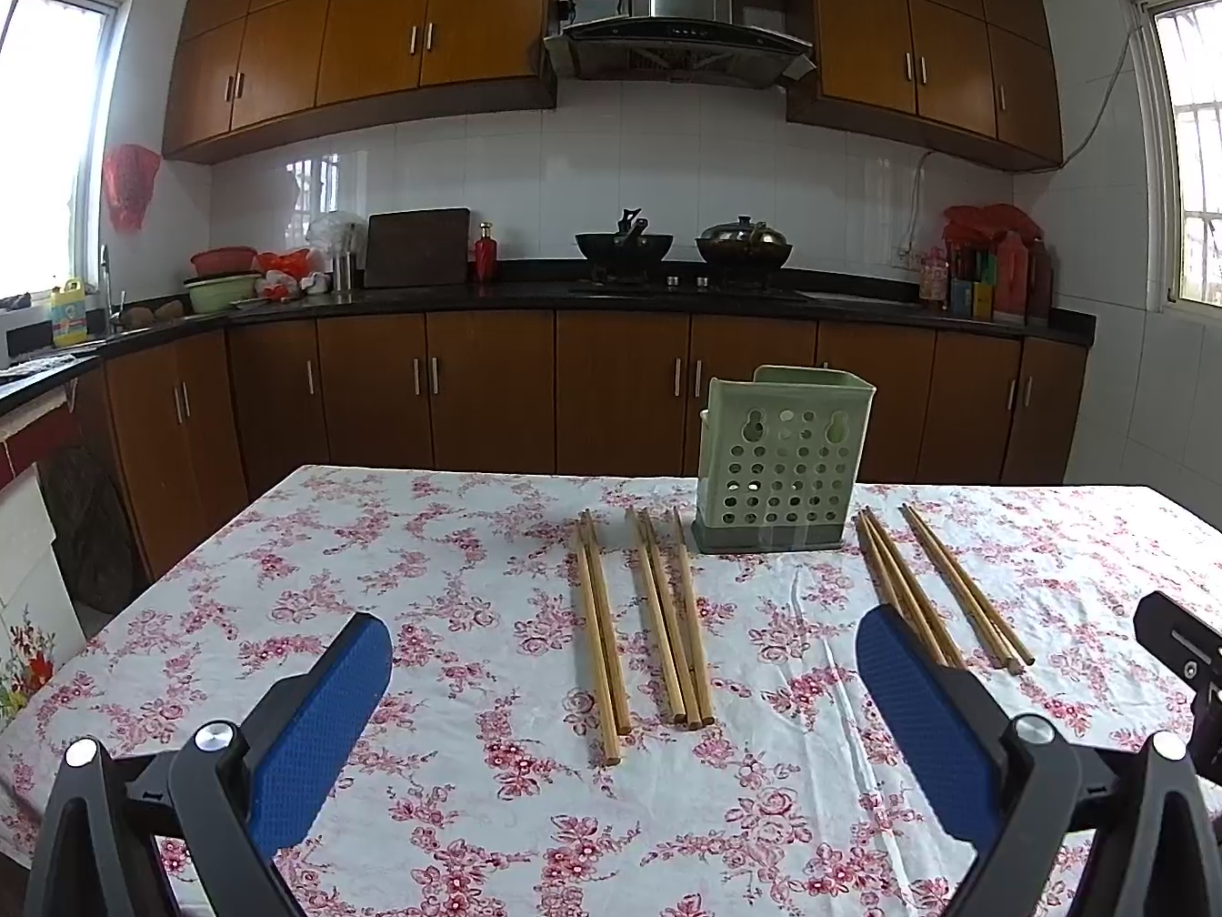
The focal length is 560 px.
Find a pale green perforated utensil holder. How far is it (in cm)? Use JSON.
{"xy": [786, 431], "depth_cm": 41.1}
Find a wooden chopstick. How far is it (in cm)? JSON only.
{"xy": [654, 603], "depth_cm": 36.5}
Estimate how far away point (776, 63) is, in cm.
148.9
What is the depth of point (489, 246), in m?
1.891
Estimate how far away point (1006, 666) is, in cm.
28.7
